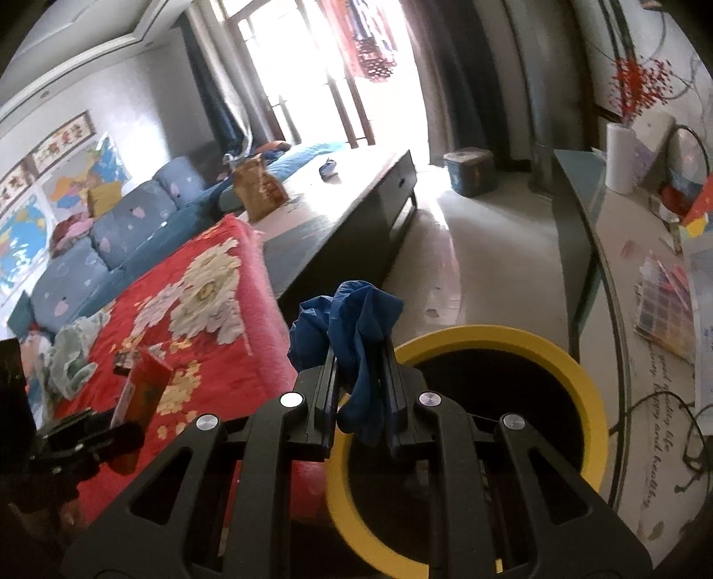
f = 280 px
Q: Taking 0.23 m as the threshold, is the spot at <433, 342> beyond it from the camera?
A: Yes.
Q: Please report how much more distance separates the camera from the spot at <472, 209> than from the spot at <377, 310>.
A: Roughly 1.36 m.
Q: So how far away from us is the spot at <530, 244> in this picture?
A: Roughly 1.10 m.
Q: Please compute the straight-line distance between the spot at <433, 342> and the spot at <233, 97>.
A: Roughly 3.00 m.
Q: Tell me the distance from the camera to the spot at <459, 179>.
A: Roughly 1.55 m.
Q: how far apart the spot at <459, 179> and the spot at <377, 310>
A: Roughly 1.71 m.
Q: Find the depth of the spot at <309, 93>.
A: Roughly 2.18 m.
